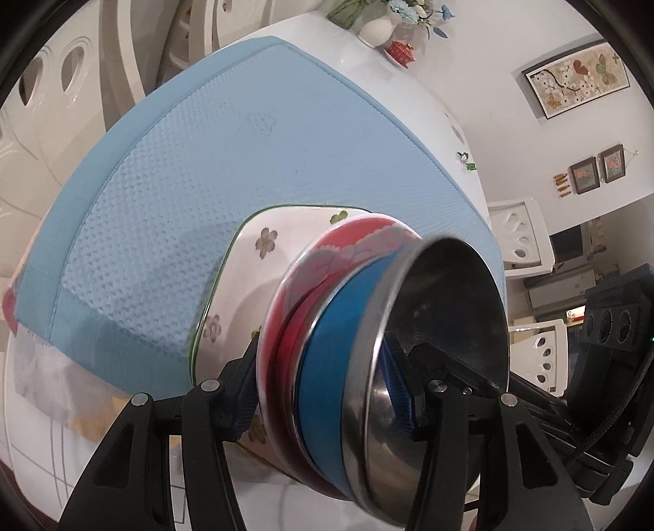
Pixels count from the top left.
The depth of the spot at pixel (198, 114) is 6.8 in.
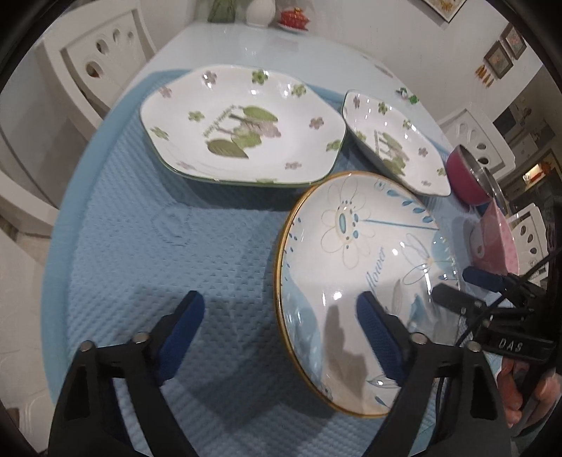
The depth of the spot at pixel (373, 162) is 8.3 in.
